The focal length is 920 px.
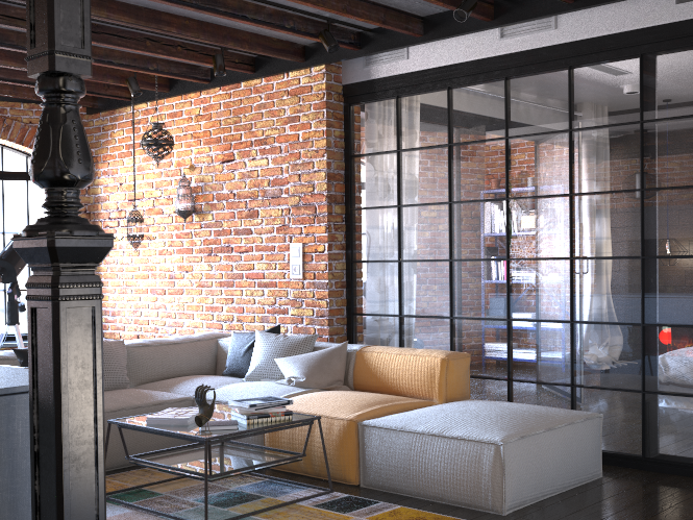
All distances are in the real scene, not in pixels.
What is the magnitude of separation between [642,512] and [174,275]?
4.46 meters

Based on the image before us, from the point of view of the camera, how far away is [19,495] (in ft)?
8.55

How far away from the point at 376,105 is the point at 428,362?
6.41 ft

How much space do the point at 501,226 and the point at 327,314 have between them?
1.43 m

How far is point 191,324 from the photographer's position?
295 inches

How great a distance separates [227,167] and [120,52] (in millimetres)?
1182

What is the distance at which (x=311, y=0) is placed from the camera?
16.8ft

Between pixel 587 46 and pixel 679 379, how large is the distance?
196cm

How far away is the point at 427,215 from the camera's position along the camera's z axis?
6.18 meters

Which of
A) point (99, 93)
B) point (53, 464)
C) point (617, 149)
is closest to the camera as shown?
point (53, 464)

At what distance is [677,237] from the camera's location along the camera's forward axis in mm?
5078

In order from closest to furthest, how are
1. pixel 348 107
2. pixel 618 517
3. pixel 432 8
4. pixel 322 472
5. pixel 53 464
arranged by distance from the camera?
pixel 53 464
pixel 618 517
pixel 322 472
pixel 432 8
pixel 348 107

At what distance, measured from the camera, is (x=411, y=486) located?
4.61m

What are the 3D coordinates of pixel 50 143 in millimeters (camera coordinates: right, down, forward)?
(-765, -302, 2374)

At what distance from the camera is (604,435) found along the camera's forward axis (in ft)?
17.6

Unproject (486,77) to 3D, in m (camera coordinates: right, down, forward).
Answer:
(0.87, -1.14, 5.86)

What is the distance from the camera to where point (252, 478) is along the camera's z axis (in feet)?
16.4

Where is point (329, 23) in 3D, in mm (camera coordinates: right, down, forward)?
(-107, -1488, 5860)

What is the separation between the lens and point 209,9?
5.24m

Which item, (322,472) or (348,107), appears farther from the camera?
(348,107)

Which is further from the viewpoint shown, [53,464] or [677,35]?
[677,35]

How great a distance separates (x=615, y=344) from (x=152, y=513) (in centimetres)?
274

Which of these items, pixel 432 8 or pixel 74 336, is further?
pixel 432 8
